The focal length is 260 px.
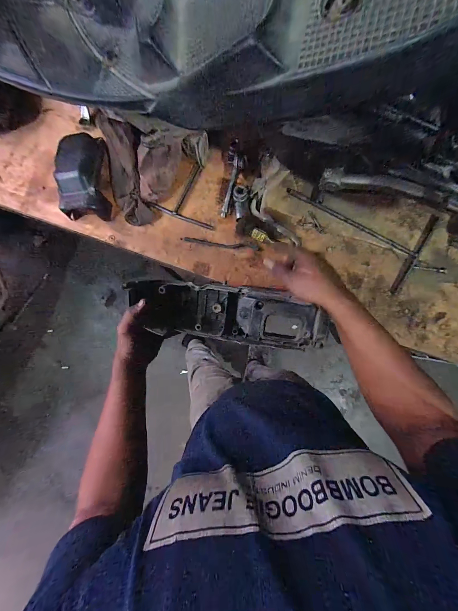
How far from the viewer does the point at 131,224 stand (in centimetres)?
58.2

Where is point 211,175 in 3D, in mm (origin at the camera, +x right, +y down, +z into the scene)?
(-41, -299, 593)

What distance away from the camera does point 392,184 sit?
0.260 metres

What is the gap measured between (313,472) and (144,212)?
56.1 cm

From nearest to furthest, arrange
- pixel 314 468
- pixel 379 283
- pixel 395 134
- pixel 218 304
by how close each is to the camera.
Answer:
pixel 314 468, pixel 395 134, pixel 218 304, pixel 379 283

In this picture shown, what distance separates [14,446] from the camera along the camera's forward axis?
1559 mm

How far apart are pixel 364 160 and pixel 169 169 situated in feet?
1.386

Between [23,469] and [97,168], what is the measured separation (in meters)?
1.979

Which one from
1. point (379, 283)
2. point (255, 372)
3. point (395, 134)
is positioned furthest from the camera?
point (255, 372)

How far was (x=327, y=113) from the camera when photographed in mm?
246

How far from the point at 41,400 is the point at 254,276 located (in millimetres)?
1821

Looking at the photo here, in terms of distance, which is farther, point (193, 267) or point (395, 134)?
point (193, 267)

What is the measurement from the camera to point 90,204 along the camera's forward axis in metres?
0.551

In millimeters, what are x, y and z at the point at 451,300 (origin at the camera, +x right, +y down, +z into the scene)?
(466, -10, 537)

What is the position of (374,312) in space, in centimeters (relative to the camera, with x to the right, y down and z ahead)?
(31.3, 1.5, 55.0)

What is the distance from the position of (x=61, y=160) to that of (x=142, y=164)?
17.0 cm

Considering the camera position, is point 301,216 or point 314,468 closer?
point 314,468

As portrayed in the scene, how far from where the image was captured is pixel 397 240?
0.553 m

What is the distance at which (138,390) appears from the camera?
0.440 m

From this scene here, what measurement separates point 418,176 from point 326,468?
0.920 ft

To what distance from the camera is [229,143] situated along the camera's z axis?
55.2cm

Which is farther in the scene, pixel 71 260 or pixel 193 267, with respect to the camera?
pixel 71 260

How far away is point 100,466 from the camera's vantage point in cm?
36.8
